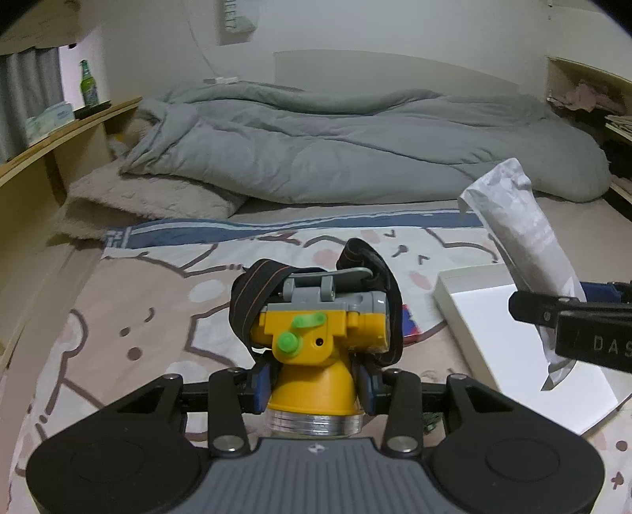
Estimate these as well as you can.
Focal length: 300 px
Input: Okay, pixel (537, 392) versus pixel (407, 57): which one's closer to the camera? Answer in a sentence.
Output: I'd say pixel (537, 392).
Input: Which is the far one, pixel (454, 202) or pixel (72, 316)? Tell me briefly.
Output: Probably pixel (454, 202).
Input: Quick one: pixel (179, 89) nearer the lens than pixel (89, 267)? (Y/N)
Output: N
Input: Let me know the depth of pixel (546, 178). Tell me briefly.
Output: Maybe 73.2 cm.
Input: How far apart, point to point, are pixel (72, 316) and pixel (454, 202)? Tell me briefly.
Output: About 92.4 cm.
